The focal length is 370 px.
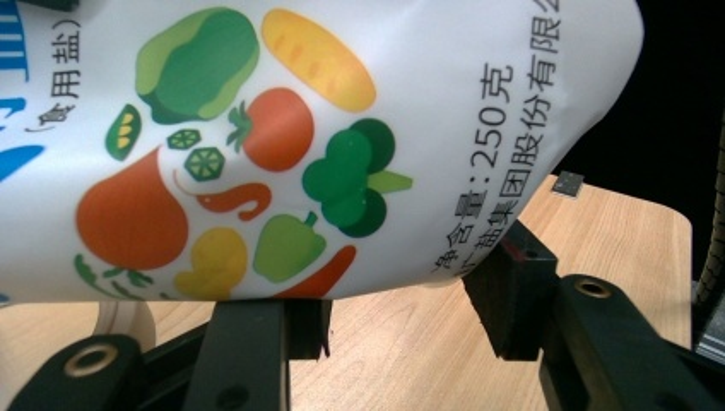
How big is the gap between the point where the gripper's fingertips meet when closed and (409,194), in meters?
0.056

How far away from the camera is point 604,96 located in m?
0.066

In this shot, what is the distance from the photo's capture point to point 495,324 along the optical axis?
80 mm

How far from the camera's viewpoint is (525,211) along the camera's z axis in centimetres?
30.6

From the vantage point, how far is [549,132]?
62 mm

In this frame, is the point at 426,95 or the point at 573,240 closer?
the point at 426,95

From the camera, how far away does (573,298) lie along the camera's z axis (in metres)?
0.067

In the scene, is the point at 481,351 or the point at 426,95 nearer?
the point at 426,95

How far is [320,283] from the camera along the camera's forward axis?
0.063 m

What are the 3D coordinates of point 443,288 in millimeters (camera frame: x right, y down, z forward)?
(51, 52, 233)

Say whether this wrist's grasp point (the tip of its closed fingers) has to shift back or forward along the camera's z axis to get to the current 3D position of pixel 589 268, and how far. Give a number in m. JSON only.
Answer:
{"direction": "forward", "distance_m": 0.137}

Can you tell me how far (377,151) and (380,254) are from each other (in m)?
0.018

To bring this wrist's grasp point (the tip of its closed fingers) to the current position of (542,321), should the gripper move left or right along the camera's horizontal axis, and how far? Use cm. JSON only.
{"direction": "right", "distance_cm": 2.7}

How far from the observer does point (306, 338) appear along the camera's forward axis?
7.1 cm

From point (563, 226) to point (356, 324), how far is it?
185 mm

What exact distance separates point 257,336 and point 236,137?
0.029 metres

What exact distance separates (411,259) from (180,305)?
0.201m

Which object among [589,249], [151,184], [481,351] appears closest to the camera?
[151,184]

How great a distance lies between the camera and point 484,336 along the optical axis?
203mm

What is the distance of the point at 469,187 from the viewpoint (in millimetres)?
61

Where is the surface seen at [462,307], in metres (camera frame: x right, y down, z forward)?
(0.059, 0.060, 0.220)

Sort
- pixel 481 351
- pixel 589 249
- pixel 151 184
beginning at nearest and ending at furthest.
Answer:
pixel 151 184 < pixel 481 351 < pixel 589 249

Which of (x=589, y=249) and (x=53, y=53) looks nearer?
(x=53, y=53)

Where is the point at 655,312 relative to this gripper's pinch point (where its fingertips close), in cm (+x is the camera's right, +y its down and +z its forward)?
(16.4, 5.6, 10.5)

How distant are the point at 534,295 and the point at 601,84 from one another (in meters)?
0.040

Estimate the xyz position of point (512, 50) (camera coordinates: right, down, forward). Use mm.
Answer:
(23, -24, 57)
